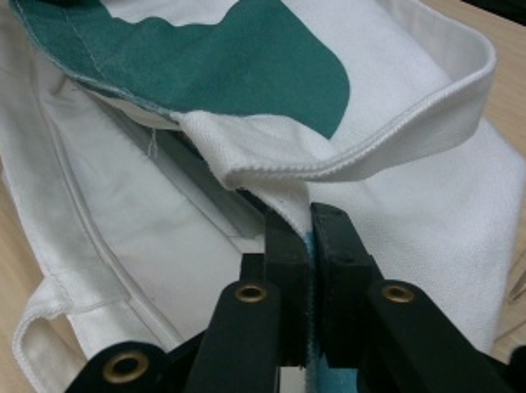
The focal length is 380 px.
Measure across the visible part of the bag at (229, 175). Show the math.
True size: about 23.4 cm
Edge pixels: (17, 203), (504, 140)
Apparent size = sqrt((504 - 17)^2 + (203 - 140)^2) = 491 px
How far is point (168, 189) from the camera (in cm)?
20.9
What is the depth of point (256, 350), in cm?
5.7
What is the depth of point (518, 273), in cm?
20.8
